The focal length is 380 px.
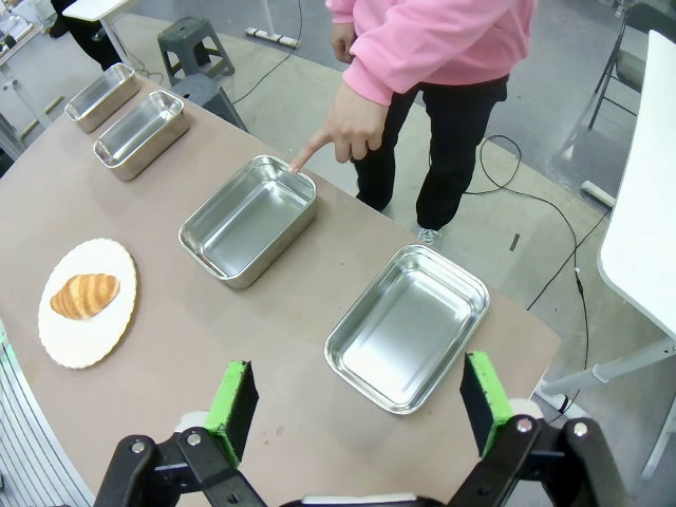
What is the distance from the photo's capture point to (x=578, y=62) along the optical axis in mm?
2009

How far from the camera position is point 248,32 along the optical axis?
7.750ft

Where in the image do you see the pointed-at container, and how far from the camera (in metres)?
(248, 222), 0.562 metres

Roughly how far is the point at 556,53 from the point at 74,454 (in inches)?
120.65

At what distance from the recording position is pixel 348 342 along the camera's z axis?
46.1 cm

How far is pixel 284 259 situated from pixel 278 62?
2109 mm

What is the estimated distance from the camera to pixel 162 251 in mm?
556

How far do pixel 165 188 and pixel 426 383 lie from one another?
1.723 ft

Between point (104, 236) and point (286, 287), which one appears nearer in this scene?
point (286, 287)

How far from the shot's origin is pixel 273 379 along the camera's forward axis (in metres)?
0.457

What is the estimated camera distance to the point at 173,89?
57.47 inches

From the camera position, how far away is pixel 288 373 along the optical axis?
45.9cm

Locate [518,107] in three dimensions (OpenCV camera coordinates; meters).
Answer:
(1.001, -0.860, 1.841)

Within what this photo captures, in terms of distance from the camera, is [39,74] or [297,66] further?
[39,74]

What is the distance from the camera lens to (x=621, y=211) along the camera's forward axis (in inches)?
20.40

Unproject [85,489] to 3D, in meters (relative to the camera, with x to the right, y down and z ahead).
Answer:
(-0.450, 0.405, 0.479)

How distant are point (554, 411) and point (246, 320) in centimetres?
118.6

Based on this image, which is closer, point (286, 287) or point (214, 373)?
point (214, 373)
